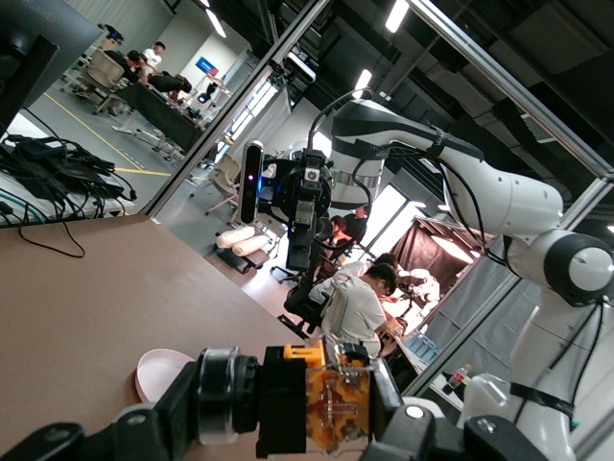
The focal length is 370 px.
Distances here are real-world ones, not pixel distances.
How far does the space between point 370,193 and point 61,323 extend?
560 mm

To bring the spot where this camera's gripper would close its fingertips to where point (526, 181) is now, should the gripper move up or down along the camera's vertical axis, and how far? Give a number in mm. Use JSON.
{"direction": "up", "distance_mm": 149}

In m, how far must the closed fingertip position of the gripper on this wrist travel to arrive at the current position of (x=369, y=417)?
0.04

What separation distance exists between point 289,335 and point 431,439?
1266 mm

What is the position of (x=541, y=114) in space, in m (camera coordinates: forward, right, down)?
(1.265, 0.795, -0.411)

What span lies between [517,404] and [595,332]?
0.622ft

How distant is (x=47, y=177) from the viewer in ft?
3.09

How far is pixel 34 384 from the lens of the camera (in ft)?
1.65

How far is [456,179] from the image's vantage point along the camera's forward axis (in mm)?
573

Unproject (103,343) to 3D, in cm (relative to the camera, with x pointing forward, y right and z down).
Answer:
(65.3, -36.6, 19.2)

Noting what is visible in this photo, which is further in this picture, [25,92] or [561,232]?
[25,92]

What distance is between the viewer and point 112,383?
1.955 ft

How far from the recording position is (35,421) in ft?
1.52

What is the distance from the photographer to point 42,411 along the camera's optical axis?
481 millimetres

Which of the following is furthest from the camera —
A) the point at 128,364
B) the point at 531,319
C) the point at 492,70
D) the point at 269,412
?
the point at 492,70

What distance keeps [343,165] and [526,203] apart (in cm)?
29.3

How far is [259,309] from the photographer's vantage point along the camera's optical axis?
1329mm

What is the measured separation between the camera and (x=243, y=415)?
0.13 meters

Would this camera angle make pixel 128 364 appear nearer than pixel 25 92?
Yes

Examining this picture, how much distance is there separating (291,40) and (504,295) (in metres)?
1.18

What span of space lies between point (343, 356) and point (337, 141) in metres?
0.47

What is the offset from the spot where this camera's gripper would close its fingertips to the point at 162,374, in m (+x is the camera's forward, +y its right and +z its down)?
(0.514, -0.260, 0.194)

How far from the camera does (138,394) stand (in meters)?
0.60

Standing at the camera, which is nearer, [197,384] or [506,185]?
[197,384]

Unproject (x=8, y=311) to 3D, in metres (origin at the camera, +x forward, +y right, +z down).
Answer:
(0.571, -0.468, 0.119)

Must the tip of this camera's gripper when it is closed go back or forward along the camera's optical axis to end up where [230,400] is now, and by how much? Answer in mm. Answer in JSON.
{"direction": "back", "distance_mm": 33}

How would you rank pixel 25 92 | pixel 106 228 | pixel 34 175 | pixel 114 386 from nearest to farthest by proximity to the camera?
pixel 114 386
pixel 25 92
pixel 34 175
pixel 106 228
